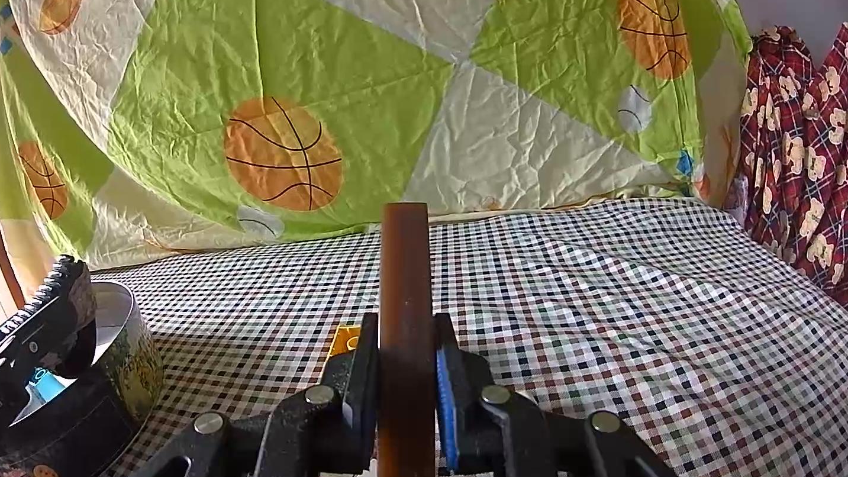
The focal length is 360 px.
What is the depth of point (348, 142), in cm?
43.7
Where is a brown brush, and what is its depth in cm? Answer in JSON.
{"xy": [406, 336], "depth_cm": 10.1}
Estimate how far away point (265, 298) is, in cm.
37.2
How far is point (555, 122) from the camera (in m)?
0.429
